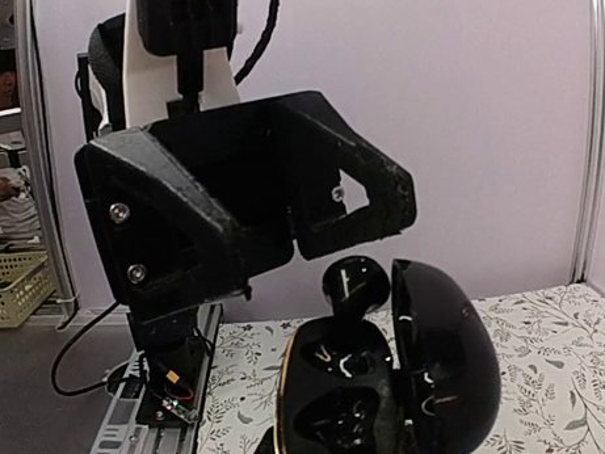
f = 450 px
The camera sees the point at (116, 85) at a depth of 21.3 cm.
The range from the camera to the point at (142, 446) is 47.1 cm.
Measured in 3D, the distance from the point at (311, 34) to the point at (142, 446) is 63.3 cm.
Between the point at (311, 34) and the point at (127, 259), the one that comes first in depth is the point at (127, 259).
